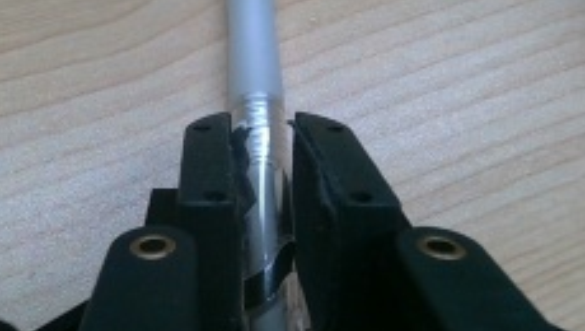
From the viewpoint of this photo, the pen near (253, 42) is 11.3 cm away.
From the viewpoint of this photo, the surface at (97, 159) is 11.4 cm away.
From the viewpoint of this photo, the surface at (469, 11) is 14.7 cm away.
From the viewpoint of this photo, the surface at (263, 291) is 9.2 cm away.
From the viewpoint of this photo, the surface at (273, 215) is 9.8 cm away.
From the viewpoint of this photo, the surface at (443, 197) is 12.2 cm away.
